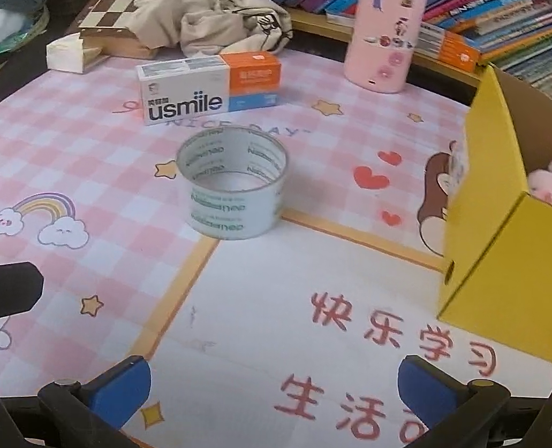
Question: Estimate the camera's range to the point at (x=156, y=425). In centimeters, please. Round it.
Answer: approx. 19 centimeters

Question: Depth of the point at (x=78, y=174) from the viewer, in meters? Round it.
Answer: approx. 0.33 meters

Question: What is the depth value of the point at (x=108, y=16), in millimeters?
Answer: approx. 487 millimeters

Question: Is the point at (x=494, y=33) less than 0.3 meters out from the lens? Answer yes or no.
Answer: no

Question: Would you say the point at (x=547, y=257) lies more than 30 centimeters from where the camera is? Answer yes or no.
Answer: no

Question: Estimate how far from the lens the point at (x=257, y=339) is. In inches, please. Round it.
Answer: approx. 9 inches

